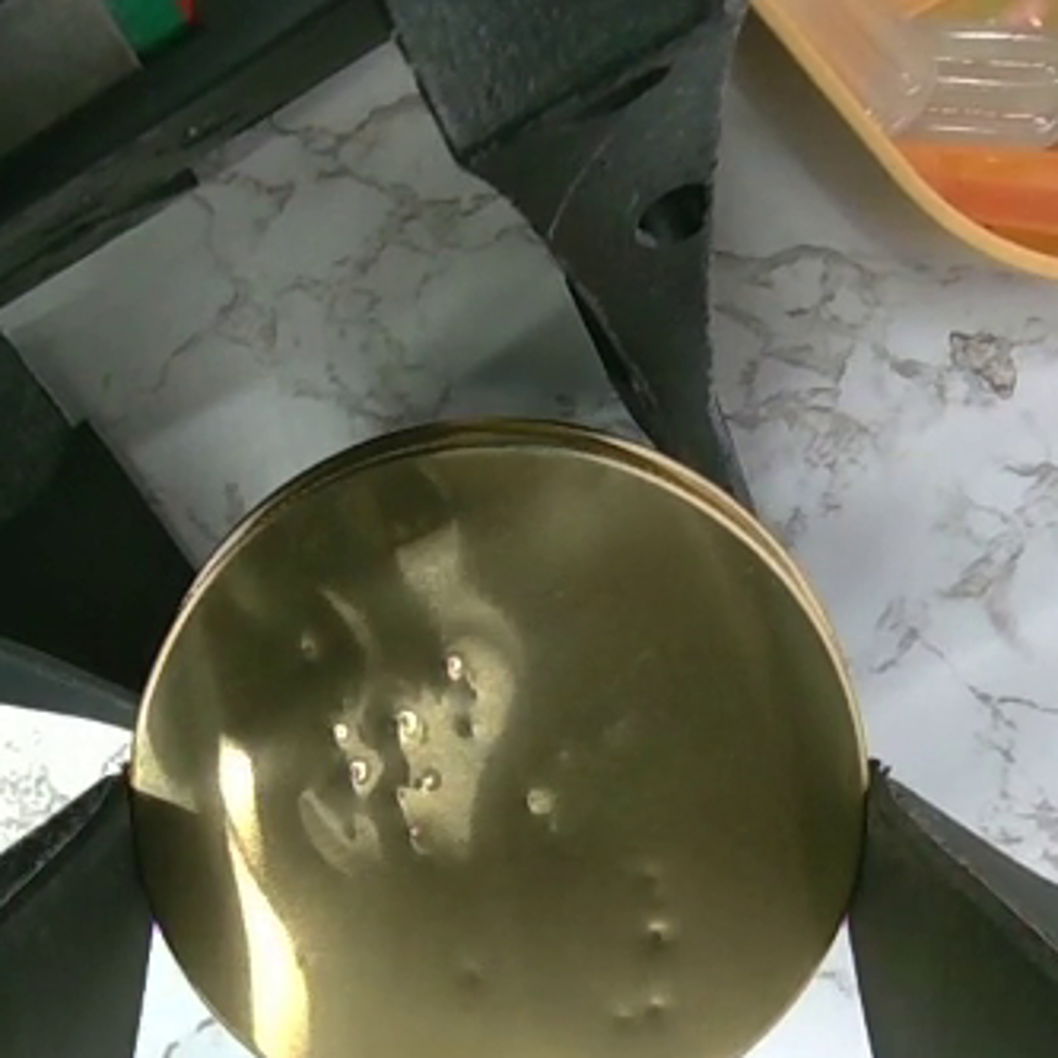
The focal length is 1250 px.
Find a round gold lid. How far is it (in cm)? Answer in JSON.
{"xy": [500, 738], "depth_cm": 13.5}
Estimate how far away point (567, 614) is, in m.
0.132
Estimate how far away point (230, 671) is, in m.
0.135
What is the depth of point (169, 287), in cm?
19.1
